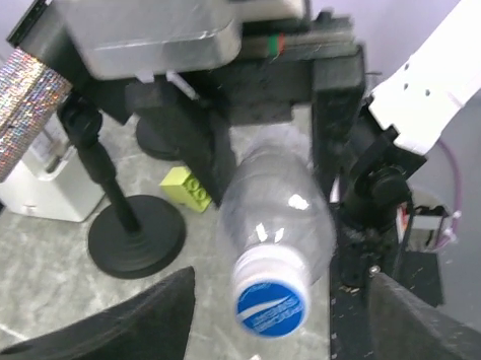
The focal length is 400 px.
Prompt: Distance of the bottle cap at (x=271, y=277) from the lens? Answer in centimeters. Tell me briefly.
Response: It's roughly 13.5 centimeters from the lens.

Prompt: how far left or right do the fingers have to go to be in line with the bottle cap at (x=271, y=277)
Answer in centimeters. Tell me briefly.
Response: Estimate: 0.3 centimeters to the left.

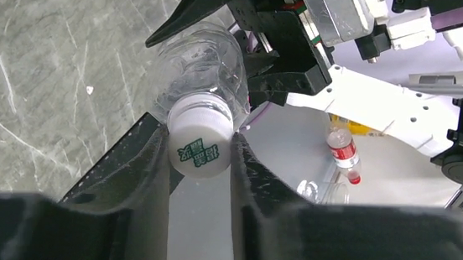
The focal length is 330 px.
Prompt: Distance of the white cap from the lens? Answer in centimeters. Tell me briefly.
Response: It's roughly 14.4 centimeters from the lens.

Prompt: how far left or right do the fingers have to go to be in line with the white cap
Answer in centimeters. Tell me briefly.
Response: Estimate: 0.2 centimeters to the left.

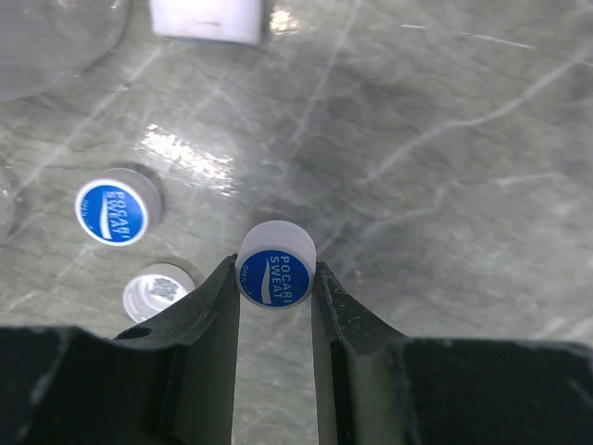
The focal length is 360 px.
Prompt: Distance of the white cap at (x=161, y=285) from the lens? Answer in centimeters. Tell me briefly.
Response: It's roughly 16.8 centimeters from the lens.

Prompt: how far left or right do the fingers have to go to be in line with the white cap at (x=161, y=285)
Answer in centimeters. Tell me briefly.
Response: Estimate: 5.6 centimeters to the left.

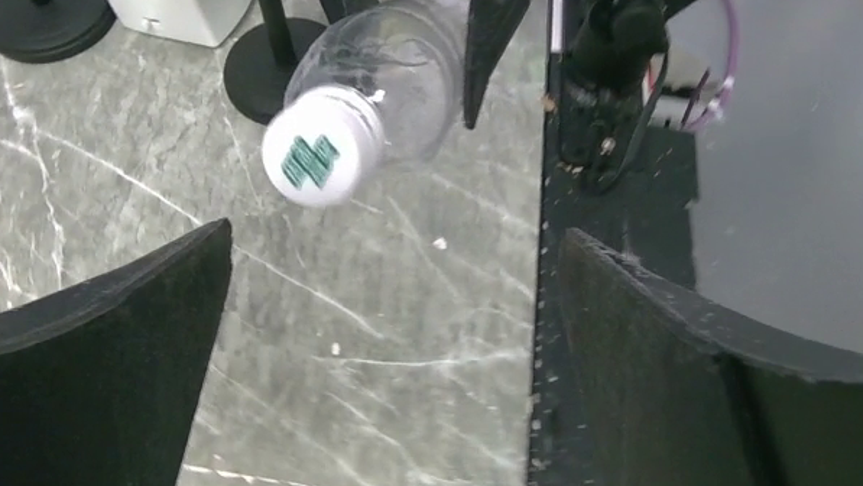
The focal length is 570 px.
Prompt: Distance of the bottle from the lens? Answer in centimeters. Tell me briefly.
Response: It's roughly 18.3 centimeters from the lens.

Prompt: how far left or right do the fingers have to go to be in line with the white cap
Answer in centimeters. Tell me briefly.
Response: Estimate: 2.0 centimeters to the left.

